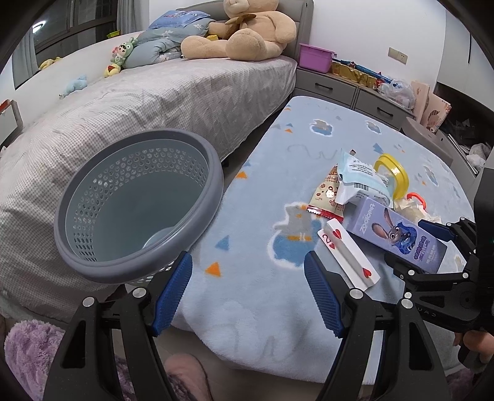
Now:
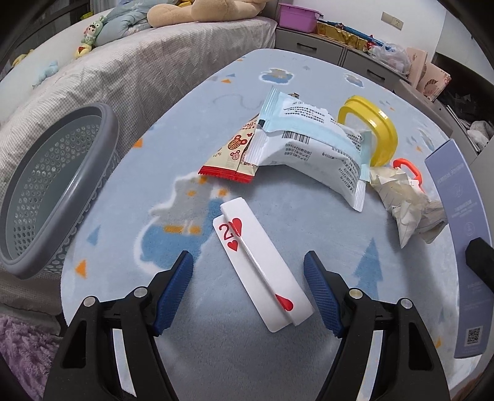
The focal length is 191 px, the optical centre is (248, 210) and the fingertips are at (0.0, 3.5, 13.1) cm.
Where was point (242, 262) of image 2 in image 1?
[339, 255]
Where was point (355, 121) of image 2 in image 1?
[384, 170]
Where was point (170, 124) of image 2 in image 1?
[264, 164]
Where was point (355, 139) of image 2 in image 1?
[385, 183]
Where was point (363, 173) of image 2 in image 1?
[390, 203]
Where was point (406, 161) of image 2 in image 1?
[415, 194]
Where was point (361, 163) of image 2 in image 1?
[389, 198]
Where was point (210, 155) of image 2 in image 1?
[310, 197]
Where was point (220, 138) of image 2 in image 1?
[304, 181]
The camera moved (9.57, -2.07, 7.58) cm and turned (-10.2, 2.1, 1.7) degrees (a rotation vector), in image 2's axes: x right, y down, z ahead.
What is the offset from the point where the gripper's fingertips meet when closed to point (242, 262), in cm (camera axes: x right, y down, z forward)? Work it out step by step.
Same point in image 1: (339, 255)
Lens distortion: too large to triangulate
Depth ≈ 11.9 cm
Right of the camera = (x − centre x) × depth ÷ focal length = (242 − 248) × 11.9 ÷ 191 = -0.4 cm
Down from the camera = (y − centre y) × depth ÷ focal length = (262 − 210) × 11.9 ÷ 191 = 3.2 cm
From the fingertips = (right, down, depth) − fingertips = (-0.4, 3.2, 11.9) − (0.0, 3.5, 13.1) = (-0.4, -0.3, -1.2) cm
Would closing now pinch that exact spot? yes
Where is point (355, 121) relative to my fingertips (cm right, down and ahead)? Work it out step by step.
Same point in image 1: (384, 170)
Lens distortion: too large to triangulate
Depth ≈ 13.6 cm
Right of the camera ≈ 9.6 cm
Down from the camera ≈ -8.0 cm
From the fingertips = (right, down, depth) − fingertips = (9.6, -8.0, 13.6) − (0.0, 3.5, 13.1) = (9.6, -11.5, 0.5) cm
Would closing now pinch that exact spot? no
